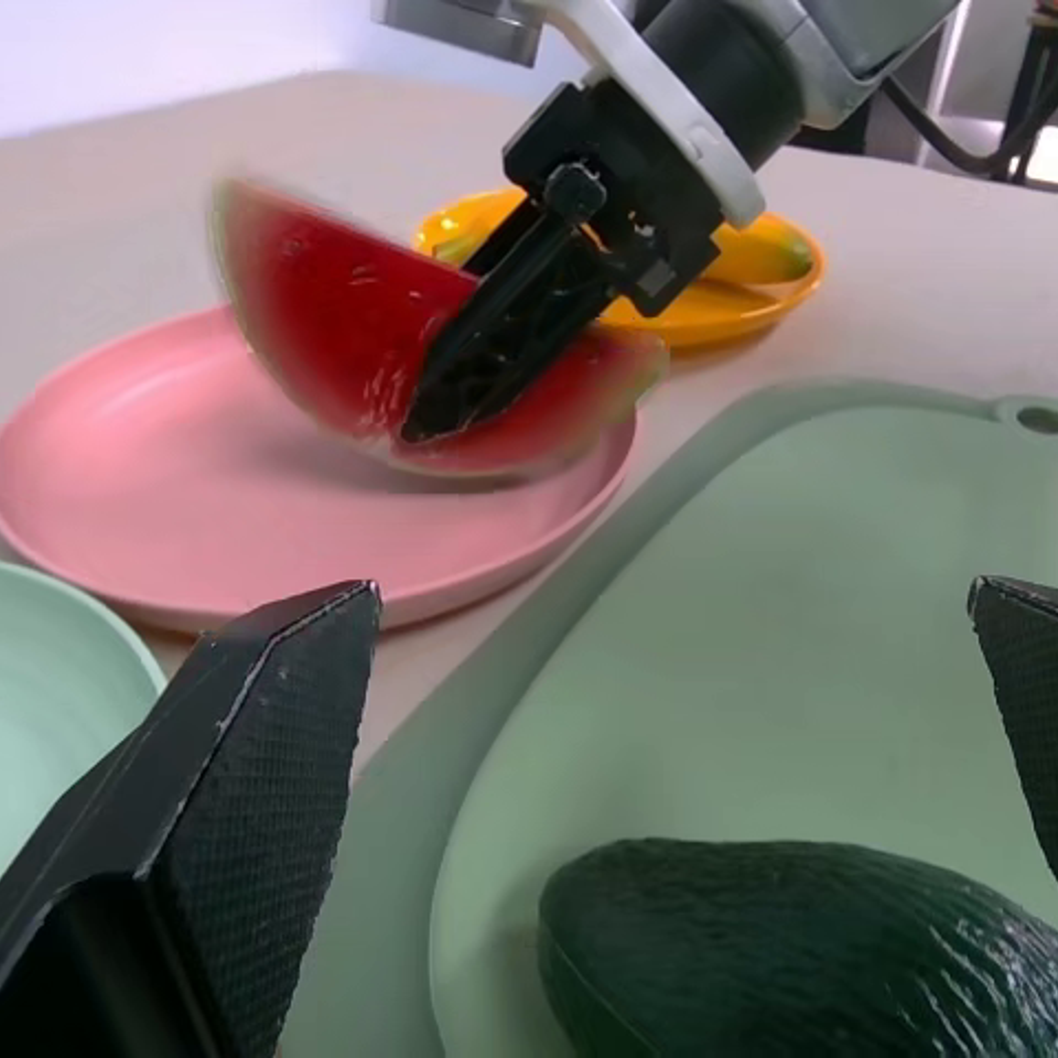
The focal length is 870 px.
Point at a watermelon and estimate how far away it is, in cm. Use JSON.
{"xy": [404, 355], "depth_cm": 25.0}
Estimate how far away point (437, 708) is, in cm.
20.7
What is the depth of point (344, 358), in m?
0.249
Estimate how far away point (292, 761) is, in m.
0.075
